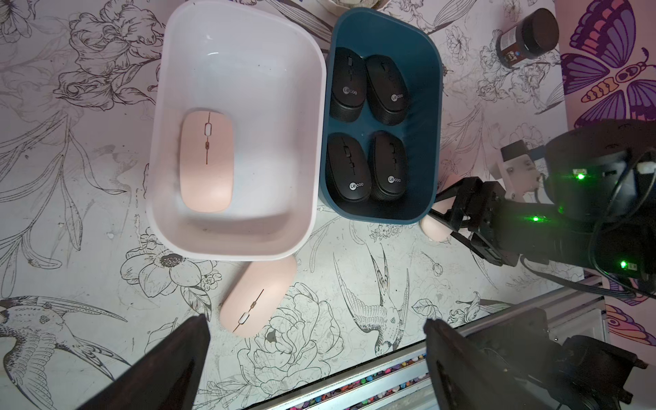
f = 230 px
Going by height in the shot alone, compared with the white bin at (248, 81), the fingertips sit lower.
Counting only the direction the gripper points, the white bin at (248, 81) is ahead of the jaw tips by 27 centimetres.
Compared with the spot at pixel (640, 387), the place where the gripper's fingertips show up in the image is higher.
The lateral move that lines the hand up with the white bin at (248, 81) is 9 centimetres to the left.
